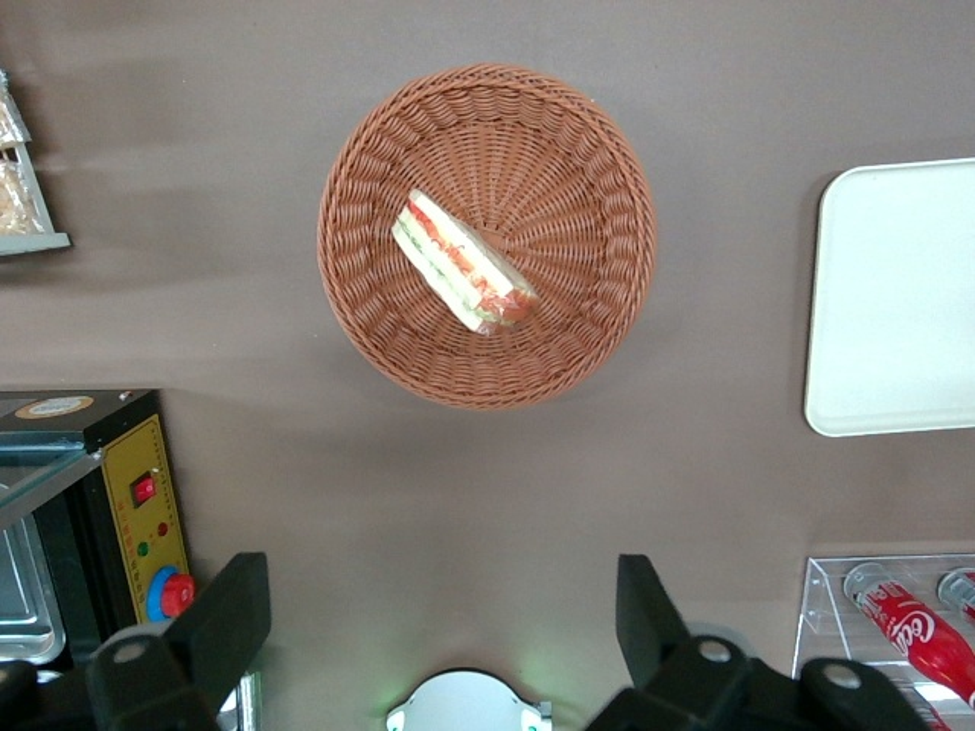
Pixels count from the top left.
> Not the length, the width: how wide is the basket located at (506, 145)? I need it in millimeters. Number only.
288
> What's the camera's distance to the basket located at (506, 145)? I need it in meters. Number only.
0.525
